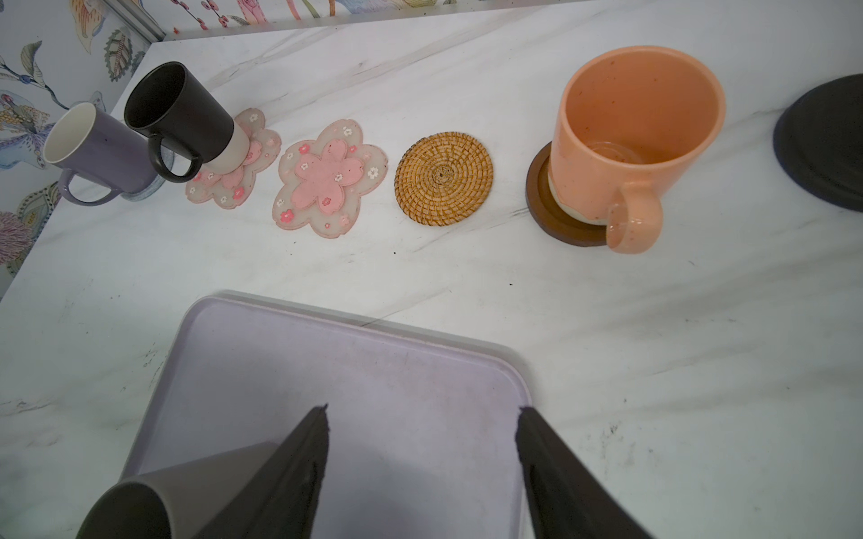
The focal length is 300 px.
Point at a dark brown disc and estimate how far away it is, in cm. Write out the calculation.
Location: (560, 229)
Edges: (531, 163), (585, 246)
Size in pixels = sqrt((585 - 531)^2 + (246 - 163)^2) = 99 px
Physical size ≈ 9.1 cm
Depth = focal length * physical size / size in pixels = 300 * 9.1 / 99 = 27.6 cm
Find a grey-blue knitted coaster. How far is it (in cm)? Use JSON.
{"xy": [151, 189], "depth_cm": 44.9}
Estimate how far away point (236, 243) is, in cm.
37.7
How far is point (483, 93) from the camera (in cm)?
35.0
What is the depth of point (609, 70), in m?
0.213
